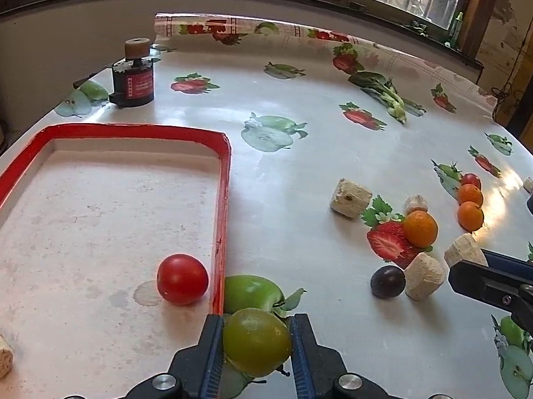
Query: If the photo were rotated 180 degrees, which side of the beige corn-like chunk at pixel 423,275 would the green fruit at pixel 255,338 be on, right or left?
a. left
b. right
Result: b
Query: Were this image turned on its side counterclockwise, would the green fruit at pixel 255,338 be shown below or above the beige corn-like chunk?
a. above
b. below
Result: b
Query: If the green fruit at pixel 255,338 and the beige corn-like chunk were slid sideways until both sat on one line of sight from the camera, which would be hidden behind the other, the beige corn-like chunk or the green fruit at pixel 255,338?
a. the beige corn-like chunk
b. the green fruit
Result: a
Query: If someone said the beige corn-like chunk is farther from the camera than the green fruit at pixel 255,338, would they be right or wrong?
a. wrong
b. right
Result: b
